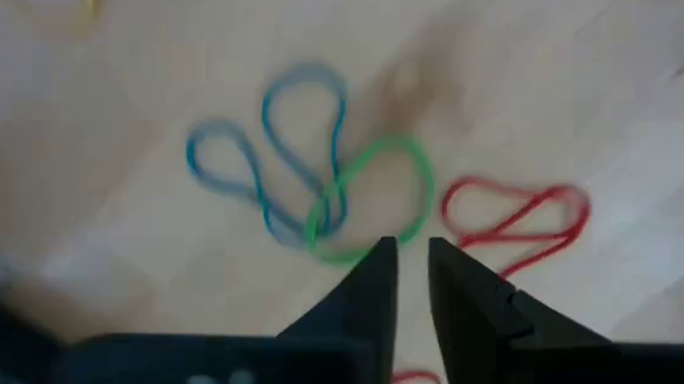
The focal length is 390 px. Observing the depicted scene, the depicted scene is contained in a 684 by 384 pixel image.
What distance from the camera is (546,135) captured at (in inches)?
6.64

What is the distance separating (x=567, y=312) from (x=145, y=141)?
0.726 ft

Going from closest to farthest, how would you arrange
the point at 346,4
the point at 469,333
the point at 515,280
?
the point at 469,333 → the point at 346,4 → the point at 515,280

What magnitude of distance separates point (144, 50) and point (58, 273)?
0.111 meters

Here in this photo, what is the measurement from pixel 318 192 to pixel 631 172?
147 mm

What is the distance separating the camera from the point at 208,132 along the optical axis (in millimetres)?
164

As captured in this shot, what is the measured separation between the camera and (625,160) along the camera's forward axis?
6.83 inches

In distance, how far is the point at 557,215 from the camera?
18.2 centimetres

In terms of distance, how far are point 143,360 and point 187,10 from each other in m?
0.145

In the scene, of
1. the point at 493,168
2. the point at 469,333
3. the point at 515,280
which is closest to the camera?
the point at 469,333

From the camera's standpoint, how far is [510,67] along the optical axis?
0.519 feet

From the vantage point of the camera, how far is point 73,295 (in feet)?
0.620

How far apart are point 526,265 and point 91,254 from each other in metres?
0.205

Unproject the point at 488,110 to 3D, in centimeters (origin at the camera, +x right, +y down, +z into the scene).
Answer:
(6.3, -3.5, 16.4)

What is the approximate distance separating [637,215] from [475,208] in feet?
0.275

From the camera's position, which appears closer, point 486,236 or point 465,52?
point 465,52

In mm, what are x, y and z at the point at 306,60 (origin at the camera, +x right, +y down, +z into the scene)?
(-14, -52, 156)

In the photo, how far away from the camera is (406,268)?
0.189 metres

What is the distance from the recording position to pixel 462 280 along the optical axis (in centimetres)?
7.6

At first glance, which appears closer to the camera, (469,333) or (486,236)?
(469,333)

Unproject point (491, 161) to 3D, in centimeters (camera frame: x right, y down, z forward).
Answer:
(6.7, -1.4, 17.2)

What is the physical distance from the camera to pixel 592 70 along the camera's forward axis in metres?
0.159

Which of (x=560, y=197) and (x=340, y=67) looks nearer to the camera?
(x=340, y=67)
